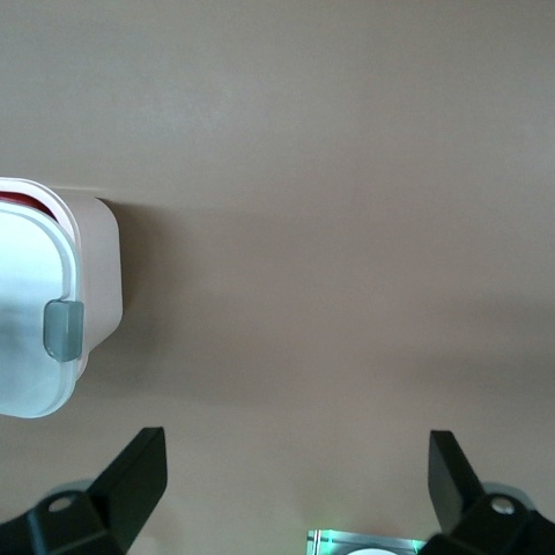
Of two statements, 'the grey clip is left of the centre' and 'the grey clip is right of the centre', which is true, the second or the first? The first
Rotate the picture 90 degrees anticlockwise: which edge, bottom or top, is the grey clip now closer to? Bottom
